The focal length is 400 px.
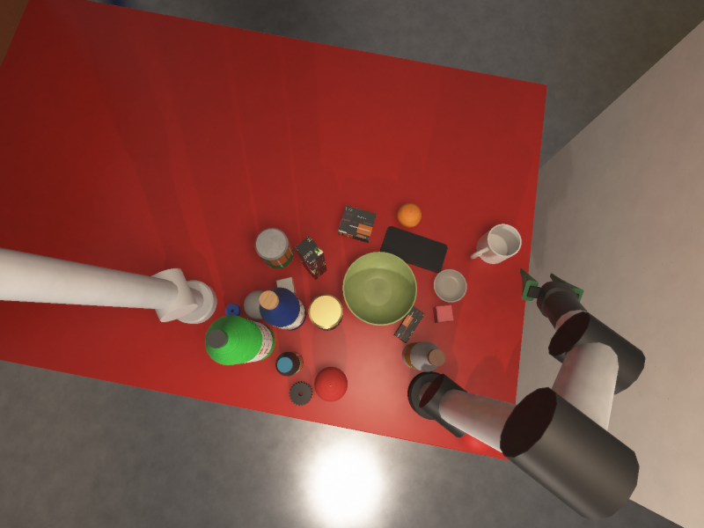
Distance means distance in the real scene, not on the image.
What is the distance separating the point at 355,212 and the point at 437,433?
55.1cm

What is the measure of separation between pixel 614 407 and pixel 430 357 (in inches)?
19.90

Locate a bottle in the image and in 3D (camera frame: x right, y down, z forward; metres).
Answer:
(238,341), at (-0.193, 0.132, 0.686)

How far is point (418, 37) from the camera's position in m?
1.939

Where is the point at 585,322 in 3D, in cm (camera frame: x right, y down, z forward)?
(31.7, 7.9, 54.4)

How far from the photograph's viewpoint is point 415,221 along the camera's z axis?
3.185 feet

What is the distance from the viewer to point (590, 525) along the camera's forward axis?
1.516 metres

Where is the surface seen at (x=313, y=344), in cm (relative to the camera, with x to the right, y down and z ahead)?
(-9.1, 19.1, 94.9)

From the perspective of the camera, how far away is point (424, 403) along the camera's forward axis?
74.2 centimetres

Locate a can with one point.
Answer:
[326, 311]

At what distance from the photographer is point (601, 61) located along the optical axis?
1.938m

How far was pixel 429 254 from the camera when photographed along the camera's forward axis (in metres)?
0.993

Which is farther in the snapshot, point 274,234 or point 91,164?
point 91,164

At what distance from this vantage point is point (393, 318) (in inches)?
36.48

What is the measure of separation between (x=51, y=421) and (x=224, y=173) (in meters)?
1.284

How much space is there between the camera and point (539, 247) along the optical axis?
4.695 feet

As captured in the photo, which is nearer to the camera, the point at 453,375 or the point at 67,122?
the point at 453,375

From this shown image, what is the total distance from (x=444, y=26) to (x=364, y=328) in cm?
169.9

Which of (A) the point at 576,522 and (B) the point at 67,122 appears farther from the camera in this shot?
(A) the point at 576,522
